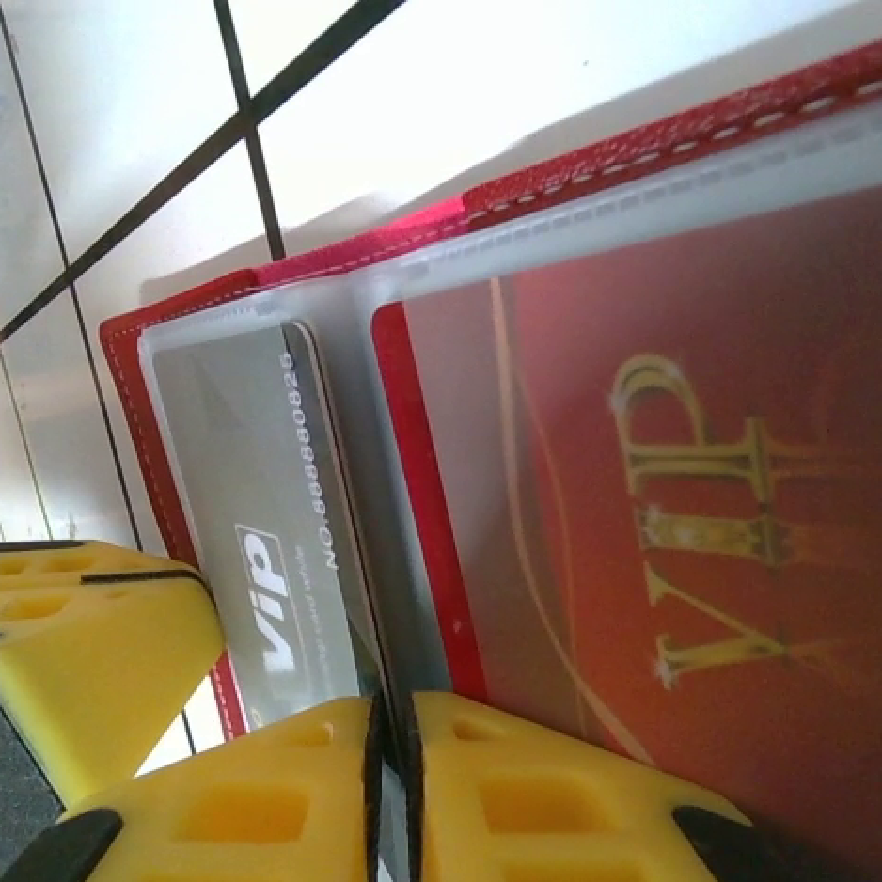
**Measuring each object's horizontal distance from the right edge of the image, which is closer, the grey VIP card seen at (241,399) or the red VIP card seen at (689,450)?**
the red VIP card

**Placing cropped thumbnails of the red VIP card seen at (689,450) and the grey VIP card seen at (241,399) side by side in their original left-to-right order, which would be at the right end, the grey VIP card seen at (241,399) or the red VIP card seen at (689,450)?**
the red VIP card

**If the camera focused exactly on the red VIP card seen at (689,450), would the grey VIP card seen at (241,399) be blurred because it lies behind the focus or in front of the focus?**
behind the focus

